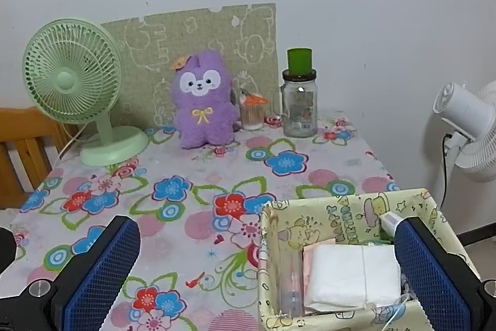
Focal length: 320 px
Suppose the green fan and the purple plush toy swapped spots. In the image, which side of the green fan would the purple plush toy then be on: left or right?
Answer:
left
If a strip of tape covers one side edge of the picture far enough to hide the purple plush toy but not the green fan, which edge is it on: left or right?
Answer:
right
